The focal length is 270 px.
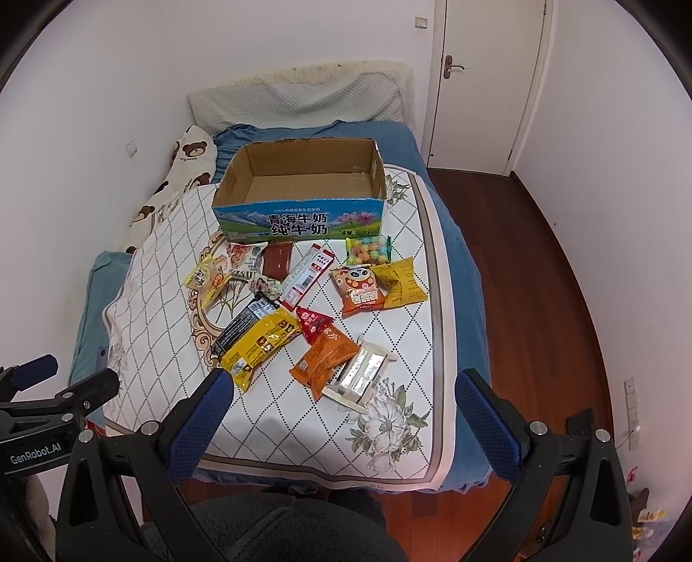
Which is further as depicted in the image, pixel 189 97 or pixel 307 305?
pixel 189 97

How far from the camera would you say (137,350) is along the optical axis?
0.42 metres

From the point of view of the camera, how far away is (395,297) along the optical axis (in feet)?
1.37

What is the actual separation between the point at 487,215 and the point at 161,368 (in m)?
1.92

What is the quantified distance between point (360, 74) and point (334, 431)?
1.75 metres

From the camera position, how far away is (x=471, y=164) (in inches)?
72.61

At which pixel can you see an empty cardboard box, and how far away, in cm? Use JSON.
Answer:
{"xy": [303, 182], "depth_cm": 61.5}

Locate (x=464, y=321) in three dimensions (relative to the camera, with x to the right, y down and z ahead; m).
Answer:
(0.209, 0.054, 0.426)

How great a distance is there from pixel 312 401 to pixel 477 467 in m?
0.33

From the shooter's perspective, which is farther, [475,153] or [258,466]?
[475,153]

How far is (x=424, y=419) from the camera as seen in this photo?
36.4 centimetres

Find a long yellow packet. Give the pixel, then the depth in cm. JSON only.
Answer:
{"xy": [260, 342], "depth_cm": 40.9}

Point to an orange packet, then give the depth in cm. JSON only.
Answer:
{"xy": [325, 361], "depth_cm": 37.9}

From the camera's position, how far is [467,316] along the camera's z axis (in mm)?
429

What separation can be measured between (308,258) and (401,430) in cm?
33.6

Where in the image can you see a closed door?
[485,78]

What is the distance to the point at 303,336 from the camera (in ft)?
1.41

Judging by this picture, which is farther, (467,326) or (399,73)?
(399,73)

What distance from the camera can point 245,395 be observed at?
39.1 centimetres

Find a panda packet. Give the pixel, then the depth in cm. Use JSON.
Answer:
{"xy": [361, 288], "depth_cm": 42.7}

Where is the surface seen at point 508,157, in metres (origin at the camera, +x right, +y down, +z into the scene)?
(1.383, -1.110, 1.716)

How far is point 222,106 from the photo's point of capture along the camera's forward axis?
135.2 cm

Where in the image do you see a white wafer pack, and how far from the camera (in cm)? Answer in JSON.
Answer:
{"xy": [363, 376], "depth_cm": 36.5}
